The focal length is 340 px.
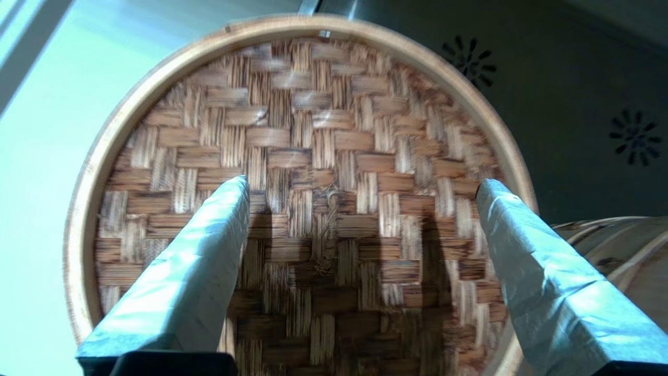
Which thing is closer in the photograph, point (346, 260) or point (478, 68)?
point (346, 260)

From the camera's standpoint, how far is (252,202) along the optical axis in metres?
0.174

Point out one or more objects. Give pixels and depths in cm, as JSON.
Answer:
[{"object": "lid", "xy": [312, 104], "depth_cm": 19.0}]

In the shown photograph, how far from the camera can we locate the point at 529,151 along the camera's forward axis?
1.264 ft

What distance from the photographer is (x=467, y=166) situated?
0.658 ft

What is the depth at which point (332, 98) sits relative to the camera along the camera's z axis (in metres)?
0.192

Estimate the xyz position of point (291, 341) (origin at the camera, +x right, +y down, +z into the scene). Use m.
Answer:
(-0.021, 0.074, 0.165)

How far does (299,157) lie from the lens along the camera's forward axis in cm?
18.1

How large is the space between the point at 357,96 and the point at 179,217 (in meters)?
0.116

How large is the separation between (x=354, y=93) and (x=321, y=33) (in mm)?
42

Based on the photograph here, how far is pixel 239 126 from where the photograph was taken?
182 millimetres

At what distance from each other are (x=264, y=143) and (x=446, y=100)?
114 mm

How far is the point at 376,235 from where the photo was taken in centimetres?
17.9

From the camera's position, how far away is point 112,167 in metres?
0.171

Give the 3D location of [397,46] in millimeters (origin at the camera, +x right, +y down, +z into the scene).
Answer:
(37, -86, 201)

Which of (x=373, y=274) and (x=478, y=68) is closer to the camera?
(x=373, y=274)

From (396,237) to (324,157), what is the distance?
2.25 inches
